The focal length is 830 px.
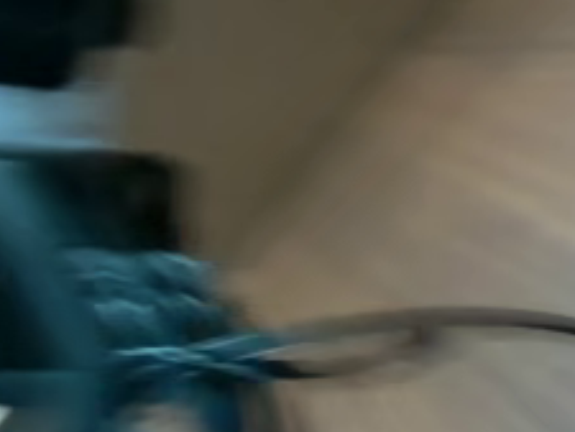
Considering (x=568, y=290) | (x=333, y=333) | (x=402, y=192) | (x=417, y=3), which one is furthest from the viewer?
(x=417, y=3)

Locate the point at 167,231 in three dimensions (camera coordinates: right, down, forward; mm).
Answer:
(-37, 5, 275)

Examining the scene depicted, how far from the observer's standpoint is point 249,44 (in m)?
0.890

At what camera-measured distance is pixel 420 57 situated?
2.695ft

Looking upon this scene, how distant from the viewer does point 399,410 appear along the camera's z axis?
476 millimetres

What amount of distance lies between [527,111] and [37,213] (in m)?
0.436

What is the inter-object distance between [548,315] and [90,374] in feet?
0.965

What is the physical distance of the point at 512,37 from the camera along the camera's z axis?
0.672 metres

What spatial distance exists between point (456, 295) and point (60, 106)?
1.037 ft

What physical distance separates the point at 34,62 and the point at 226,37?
2.178 ft

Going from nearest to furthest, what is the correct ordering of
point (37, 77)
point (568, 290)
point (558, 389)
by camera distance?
point (37, 77) → point (558, 389) → point (568, 290)

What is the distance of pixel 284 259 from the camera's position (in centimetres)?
78.6

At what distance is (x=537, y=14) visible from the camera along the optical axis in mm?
658

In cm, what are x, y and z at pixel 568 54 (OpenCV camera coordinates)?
(20.0, -11.5, 57.4)

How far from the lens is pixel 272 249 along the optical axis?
828mm

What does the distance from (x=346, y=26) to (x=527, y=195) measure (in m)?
0.446

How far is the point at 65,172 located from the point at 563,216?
313 mm

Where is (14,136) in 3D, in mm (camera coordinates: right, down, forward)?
(-73, -21, 240)

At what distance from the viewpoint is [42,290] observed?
7.64 inches

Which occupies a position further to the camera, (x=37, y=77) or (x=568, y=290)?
(x=568, y=290)

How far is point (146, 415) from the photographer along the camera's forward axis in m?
0.184

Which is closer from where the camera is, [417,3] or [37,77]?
[37,77]

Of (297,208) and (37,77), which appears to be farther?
(297,208)
